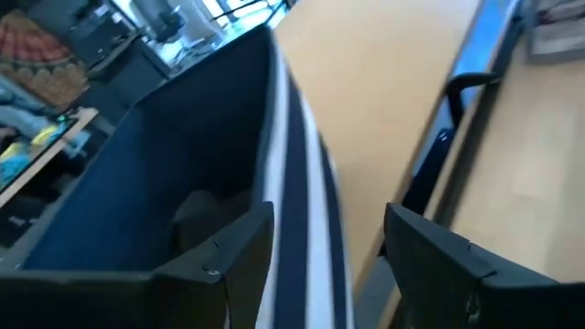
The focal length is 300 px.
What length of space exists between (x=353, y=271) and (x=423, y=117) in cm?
27.4

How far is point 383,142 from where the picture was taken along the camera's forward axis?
491 millimetres

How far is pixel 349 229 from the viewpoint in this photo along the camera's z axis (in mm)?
424

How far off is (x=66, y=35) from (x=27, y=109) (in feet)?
2.086

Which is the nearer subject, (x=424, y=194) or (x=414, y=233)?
(x=414, y=233)

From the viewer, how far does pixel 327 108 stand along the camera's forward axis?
24.73 inches

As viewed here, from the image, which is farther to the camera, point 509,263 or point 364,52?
point 364,52

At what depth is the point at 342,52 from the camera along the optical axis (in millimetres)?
745

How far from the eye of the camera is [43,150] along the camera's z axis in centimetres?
199.0

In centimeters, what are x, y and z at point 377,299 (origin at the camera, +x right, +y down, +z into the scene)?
(10.0, 16.1, 35.9)

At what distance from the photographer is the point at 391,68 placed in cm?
60.4

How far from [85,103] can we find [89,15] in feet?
2.166

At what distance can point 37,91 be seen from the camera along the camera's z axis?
7.276ft

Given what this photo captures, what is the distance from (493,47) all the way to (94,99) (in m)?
2.741

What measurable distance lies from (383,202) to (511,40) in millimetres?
374

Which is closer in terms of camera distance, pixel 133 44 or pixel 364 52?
pixel 364 52

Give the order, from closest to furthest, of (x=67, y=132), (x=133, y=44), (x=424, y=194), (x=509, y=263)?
(x=509, y=263)
(x=424, y=194)
(x=67, y=132)
(x=133, y=44)

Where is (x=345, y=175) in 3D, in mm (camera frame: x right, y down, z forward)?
(83, 14, 486)

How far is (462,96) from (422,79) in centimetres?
7.6

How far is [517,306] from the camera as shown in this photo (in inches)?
1.88

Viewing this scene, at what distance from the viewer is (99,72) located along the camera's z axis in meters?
2.301

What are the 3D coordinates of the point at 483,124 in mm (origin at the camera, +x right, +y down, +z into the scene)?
(284, -64, 441)

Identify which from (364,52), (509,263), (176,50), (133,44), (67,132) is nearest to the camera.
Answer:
(509,263)
